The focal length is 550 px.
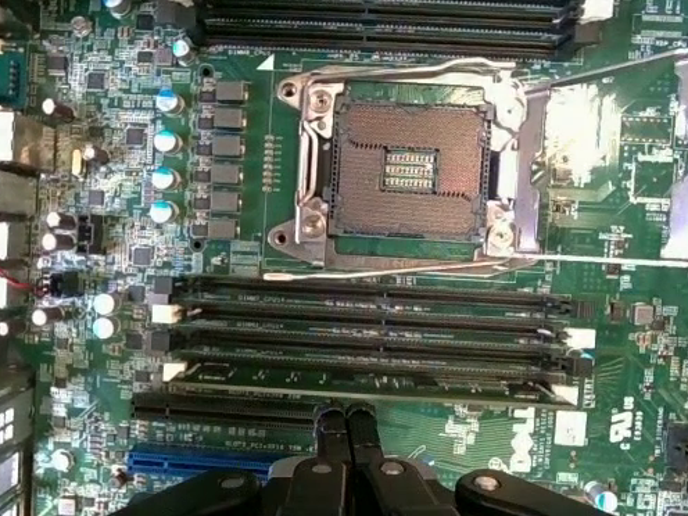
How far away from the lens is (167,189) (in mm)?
202

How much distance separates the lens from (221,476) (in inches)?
4.02

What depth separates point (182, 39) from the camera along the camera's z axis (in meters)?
0.203

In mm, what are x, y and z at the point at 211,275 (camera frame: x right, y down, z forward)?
(-51, 7, 207)

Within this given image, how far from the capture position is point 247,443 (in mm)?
212

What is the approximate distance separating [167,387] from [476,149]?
0.150 metres

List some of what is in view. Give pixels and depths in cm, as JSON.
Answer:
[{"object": "motherboard", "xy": [640, 401], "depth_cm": 21.5}, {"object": "ram", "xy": [418, 375], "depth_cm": 21.1}, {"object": "open processor socket", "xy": [411, 169], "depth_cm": 20.9}]

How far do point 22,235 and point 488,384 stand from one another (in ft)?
0.609

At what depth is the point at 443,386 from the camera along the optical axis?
0.662ft

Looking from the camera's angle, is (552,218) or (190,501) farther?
(552,218)

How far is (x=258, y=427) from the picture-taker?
0.679 ft

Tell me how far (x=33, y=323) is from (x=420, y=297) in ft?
0.500

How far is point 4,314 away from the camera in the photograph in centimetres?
20.4

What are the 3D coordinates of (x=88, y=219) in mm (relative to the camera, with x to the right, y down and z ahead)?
(-95, -14, 197)

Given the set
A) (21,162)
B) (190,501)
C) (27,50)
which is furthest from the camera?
(27,50)

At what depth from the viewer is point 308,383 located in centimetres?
18.7

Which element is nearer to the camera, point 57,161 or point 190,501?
point 190,501

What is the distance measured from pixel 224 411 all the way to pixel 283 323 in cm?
3.9
